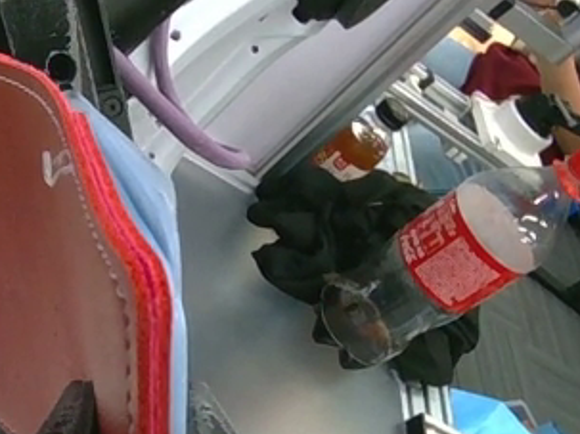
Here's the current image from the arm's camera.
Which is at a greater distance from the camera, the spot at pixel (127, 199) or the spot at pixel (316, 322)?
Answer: the spot at pixel (316, 322)
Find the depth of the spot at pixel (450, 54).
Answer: ~181.4cm
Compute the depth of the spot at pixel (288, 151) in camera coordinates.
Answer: ~102.5cm
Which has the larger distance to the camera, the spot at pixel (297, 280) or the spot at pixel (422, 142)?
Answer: the spot at pixel (422, 142)
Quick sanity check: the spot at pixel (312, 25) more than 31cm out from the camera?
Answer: yes
